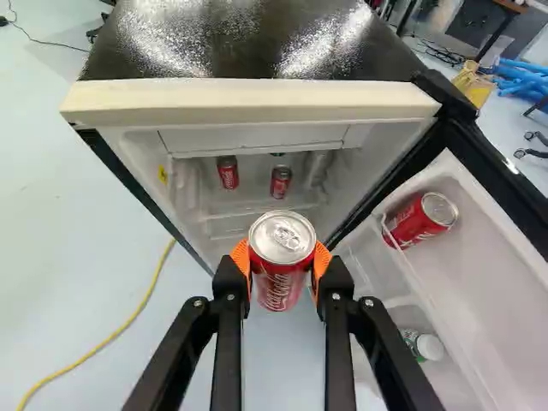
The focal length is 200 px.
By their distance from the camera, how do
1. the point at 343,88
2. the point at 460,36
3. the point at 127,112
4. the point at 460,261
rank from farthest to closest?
the point at 460,36 > the point at 460,261 > the point at 343,88 > the point at 127,112

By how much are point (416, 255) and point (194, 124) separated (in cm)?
38.8

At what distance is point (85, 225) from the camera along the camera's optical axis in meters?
0.90

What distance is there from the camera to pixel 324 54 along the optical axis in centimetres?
29.8

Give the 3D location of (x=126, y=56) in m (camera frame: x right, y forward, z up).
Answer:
(-0.190, 0.242, 0.190)

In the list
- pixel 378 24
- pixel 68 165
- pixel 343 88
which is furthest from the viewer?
pixel 68 165

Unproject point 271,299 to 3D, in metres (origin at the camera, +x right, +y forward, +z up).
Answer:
(-0.010, 0.205, -0.086)

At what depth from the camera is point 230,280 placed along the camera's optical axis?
5.39 inches

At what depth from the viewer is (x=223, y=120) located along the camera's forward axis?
0.23 meters

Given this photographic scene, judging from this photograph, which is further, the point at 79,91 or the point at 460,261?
the point at 460,261

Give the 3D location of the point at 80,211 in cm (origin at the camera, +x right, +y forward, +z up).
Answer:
(-93.0, 92.8, 0.6)

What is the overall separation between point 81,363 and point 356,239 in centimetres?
100.1

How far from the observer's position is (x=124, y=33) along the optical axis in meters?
0.27

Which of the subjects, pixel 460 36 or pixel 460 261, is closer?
pixel 460 261

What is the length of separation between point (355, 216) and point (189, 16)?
488 mm

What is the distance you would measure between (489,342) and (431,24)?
356.2cm

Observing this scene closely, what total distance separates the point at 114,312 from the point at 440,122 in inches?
43.51

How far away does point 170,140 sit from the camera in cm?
32.1

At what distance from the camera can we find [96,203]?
3.144ft

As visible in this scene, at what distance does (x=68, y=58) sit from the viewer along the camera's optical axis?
1.46 meters

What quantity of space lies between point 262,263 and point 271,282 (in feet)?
0.08

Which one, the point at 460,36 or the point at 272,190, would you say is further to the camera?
the point at 460,36

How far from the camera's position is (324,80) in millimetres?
265
